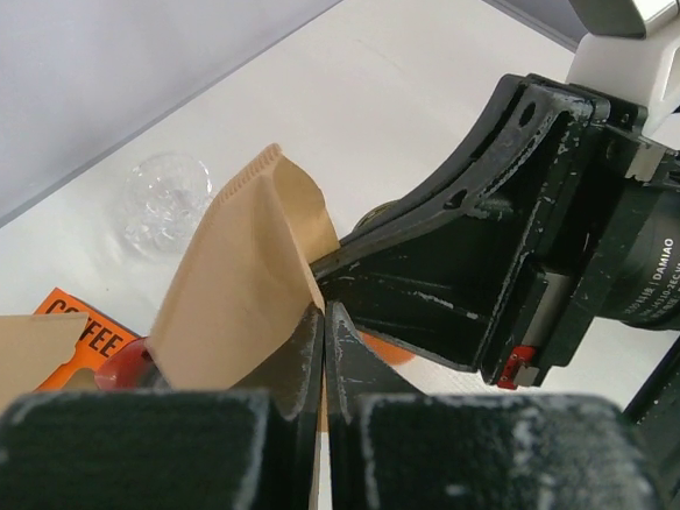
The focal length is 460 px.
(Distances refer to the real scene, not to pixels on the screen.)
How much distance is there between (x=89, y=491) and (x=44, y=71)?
649 mm

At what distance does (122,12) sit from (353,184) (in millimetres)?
358

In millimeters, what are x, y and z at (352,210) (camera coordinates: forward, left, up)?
(605, -16, 59)

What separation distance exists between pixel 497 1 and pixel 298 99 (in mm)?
423

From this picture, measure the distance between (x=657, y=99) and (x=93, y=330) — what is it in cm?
51.2

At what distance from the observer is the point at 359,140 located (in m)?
0.656

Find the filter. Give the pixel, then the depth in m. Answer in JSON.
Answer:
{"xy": [246, 277], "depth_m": 0.166}

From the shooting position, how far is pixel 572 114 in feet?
0.423

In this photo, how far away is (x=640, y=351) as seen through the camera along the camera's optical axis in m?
0.520

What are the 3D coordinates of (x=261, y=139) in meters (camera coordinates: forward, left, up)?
(0.660, 0.114, 0.168)

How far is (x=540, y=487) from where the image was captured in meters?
0.030

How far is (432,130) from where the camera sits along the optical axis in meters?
0.661

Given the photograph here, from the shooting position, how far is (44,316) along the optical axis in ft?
1.593

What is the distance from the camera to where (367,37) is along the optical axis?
74.9 centimetres

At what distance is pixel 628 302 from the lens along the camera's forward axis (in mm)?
157

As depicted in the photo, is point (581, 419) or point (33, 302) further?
point (33, 302)

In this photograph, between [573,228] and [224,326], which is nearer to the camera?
[573,228]

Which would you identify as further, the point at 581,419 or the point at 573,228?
the point at 573,228
